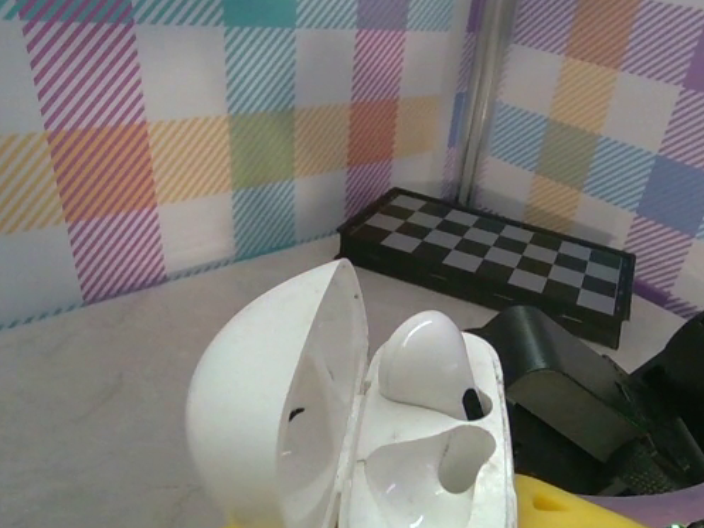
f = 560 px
**Which way could the lid @ [276, 378] slide in the image and risk hitting the white earbud @ [425, 367], right or left?**
right

**If a text caption were centered exactly between the lid @ [276, 378] and the white earbud @ [425, 367], on which side of the caption would the white earbud @ [425, 367] be: right or left?**
right

